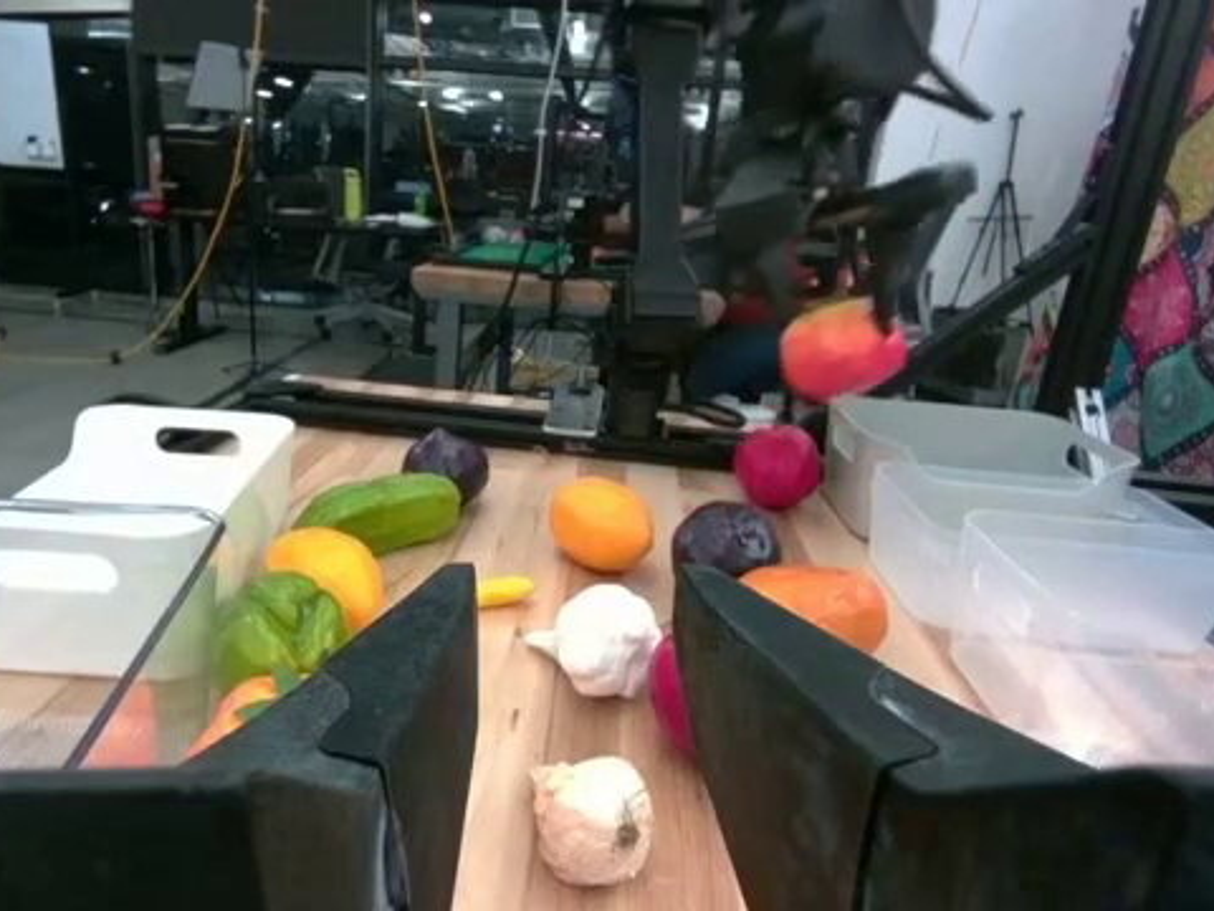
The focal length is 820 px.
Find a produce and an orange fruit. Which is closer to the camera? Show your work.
Produce: at (590, 795), depth ≈ 29.8 cm
Orange fruit: at (603, 527), depth ≈ 52.4 cm
Comparison: 29.8 < 52.4
Answer: produce
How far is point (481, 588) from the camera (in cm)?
49.1
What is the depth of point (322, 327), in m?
4.47
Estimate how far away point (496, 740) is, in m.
0.38
